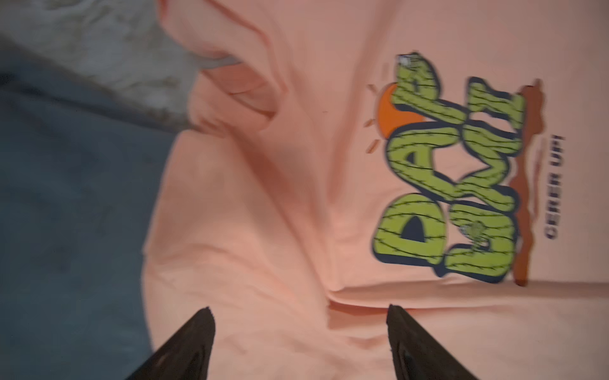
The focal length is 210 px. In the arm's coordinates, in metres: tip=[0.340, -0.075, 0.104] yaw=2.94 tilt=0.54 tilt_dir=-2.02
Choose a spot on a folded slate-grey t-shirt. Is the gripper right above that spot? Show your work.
Folded slate-grey t-shirt: pixel (66, 197)
Spot straight below the gripper: (282, 268)
Offset right in the image: about -0.147 m
Offset up in the image: about 0.056 m
Image right, in the arm's axes = (cos(yaw), sin(yaw)) = (cos(2.94), sin(2.94)) = (-0.980, 0.200)
Image up, in the arm's axes = (-sin(yaw), cos(yaw)) = (-0.200, -0.980)
Move = offset right * image right + offset up * image up = -0.147 * (-0.980, 0.200) + 0.056 * (-0.200, -0.980) = (0.133, -0.084) m
New position = tip + move = (0.340, -0.075) + (0.133, -0.084) = (0.473, -0.159) m
Length of the move = sqrt(0.133^2 + (-0.084)^2) = 0.157 m
Lined up (within 0.02 m)? 0.157 >= 0.02, so no
